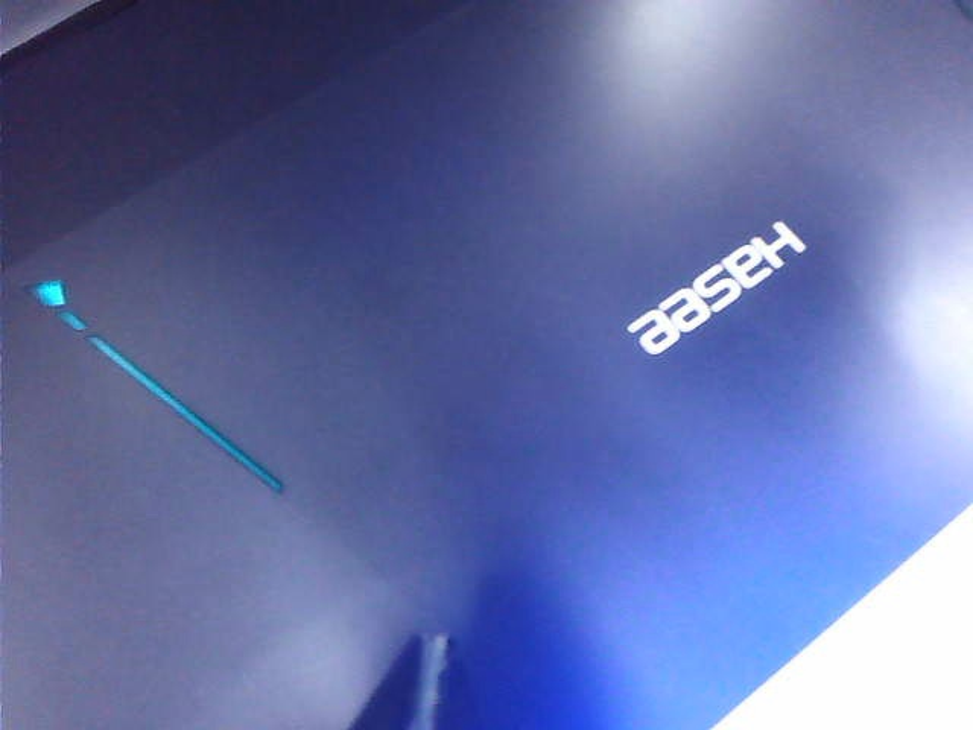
what is distance of the white Hasee logo @ (715, 291) to the camera
(1) 168 mm
(2) 87 mm
Answer: (1) 168 mm
Left or right: where is the white Hasee logo @ (715, 291) relative to the jaws?
(1) right
(2) left
Answer: (1) right
Is moving up or moving down in the wrist cam view what aims the gripper at the white Hasee logo @ (715, 291)?
(1) down
(2) up
Answer: (2) up
